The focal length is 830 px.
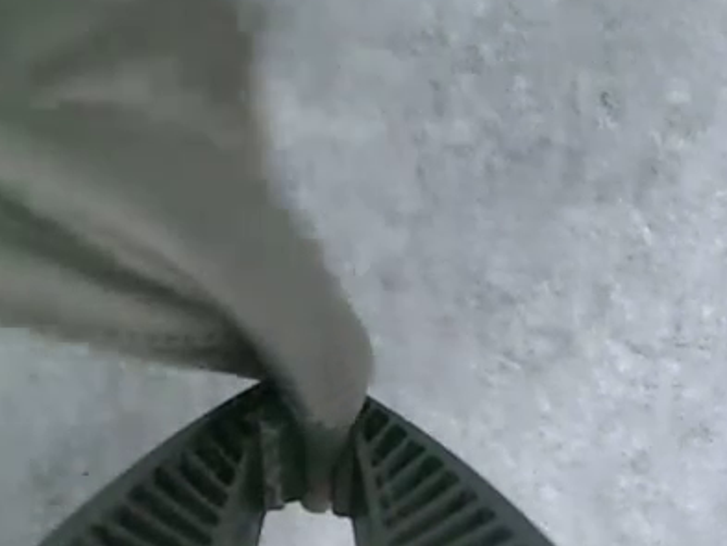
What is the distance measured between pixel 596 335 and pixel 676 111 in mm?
88

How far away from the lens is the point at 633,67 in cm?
30.0

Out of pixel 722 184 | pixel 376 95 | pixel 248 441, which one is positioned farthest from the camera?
pixel 722 184

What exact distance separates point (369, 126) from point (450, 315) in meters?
0.07

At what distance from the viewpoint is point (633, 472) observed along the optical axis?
1.080ft

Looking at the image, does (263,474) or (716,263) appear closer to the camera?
(263,474)

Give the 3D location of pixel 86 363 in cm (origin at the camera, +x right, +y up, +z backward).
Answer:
(-8.9, -2.9, -26.9)

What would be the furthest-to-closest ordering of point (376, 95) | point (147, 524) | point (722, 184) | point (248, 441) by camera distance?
point (722, 184)
point (376, 95)
point (248, 441)
point (147, 524)

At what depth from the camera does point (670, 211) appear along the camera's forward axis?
1.030ft

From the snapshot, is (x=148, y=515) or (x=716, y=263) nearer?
(x=148, y=515)

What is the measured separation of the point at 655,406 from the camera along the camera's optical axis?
0.33m

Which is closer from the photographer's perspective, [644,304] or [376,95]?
[376,95]

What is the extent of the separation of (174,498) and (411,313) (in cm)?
19.3

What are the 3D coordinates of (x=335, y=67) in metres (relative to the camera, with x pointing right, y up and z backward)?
(-0.009, 0.067, -0.273)

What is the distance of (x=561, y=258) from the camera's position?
0.31 meters

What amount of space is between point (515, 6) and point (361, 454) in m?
0.21

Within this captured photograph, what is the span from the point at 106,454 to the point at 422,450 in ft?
0.61

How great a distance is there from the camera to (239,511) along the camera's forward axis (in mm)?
108

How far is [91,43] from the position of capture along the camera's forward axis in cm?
23.1

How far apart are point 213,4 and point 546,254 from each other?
0.14 metres

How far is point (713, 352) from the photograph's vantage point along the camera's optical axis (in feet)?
1.08

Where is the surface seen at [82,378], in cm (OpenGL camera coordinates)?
(-9.0, -3.4, -26.9)

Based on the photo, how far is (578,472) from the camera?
323mm
